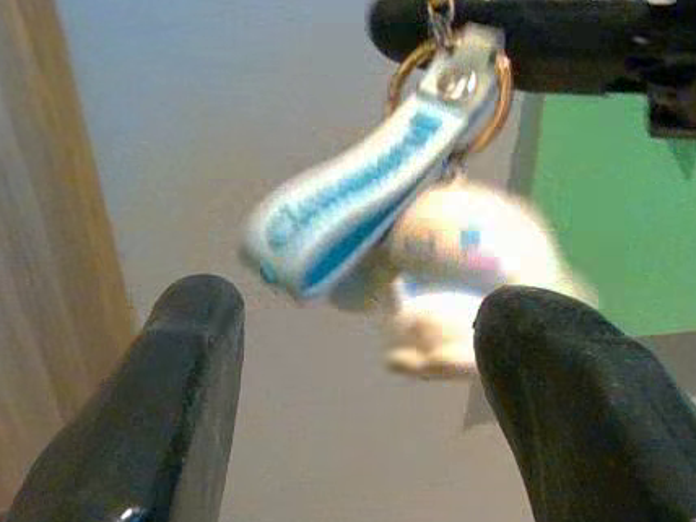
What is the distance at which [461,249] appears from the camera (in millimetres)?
132

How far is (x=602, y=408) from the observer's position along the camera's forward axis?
0.227ft

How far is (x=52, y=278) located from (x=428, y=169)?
59.4 cm

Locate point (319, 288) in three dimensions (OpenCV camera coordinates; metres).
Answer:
(-0.006, 0.005, 0.131)

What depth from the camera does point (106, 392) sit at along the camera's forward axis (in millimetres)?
69

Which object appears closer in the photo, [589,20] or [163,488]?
[163,488]

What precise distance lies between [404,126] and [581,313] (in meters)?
0.06

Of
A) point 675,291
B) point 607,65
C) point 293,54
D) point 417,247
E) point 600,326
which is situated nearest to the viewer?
point 600,326

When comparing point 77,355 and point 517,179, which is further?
point 77,355

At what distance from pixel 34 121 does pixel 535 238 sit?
0.54m

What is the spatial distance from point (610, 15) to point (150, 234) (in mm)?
343

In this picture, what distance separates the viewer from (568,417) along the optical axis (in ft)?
0.25

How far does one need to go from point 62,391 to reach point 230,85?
48.0 centimetres

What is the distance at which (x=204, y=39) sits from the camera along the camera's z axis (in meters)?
0.37

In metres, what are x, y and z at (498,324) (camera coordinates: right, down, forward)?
(0.022, 0.009, 0.099)

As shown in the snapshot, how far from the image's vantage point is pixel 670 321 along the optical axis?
0.52m

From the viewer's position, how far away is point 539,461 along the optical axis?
0.09m

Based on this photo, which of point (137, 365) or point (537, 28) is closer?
point (137, 365)

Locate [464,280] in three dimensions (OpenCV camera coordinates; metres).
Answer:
(0.023, 0.004, 0.133)

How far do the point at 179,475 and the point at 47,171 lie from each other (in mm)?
589

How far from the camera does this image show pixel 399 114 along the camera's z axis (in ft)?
0.46

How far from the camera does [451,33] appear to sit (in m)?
0.15

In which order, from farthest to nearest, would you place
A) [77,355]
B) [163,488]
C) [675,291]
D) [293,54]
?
1. [77,355]
2. [675,291]
3. [293,54]
4. [163,488]
